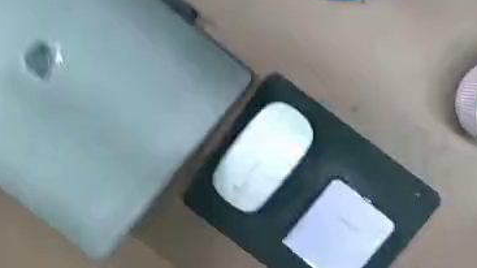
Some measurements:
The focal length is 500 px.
Query: Tapping the white mouse on its right side as the camera sees it: will that move the white mouse away from the silver laptop?
Result: No
Query: A horizontal scan of the image sees the silver laptop before the white mouse. At which edge, left or right, does the scan finish?
Result: Right
